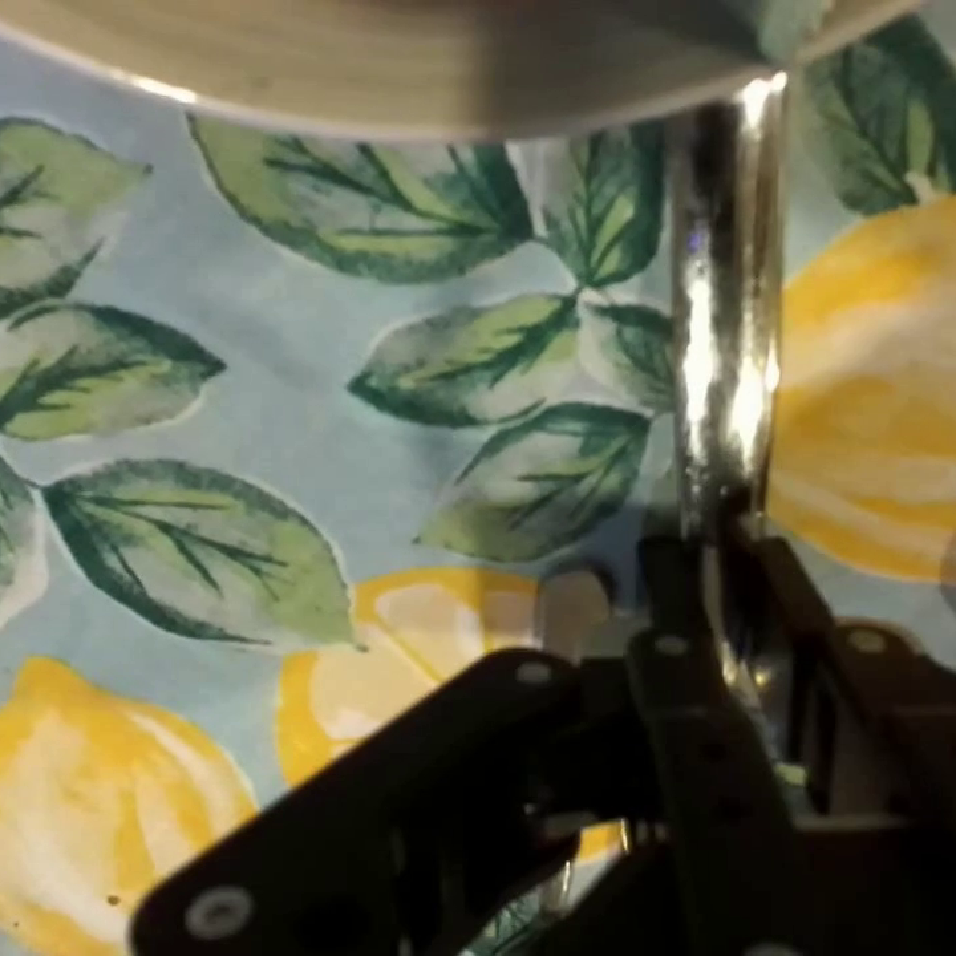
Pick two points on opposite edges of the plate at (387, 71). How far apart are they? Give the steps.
Physical size ≈ 7.6 cm
Edge pixels: (86, 70), (770, 70)
Size in pixels = 770 - 86 = 684 px
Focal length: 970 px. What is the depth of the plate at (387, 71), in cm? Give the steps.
Depth = focal length × physical size / size in pixels = 970 × 7.6 / 684 = 10.8 cm
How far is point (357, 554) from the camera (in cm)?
16.7
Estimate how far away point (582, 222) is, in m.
0.147
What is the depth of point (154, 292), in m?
0.147
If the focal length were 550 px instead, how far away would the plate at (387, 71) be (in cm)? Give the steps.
Depth = focal length × physical size / size in pixels = 550 × 7.6 / 684 = 6.1 cm
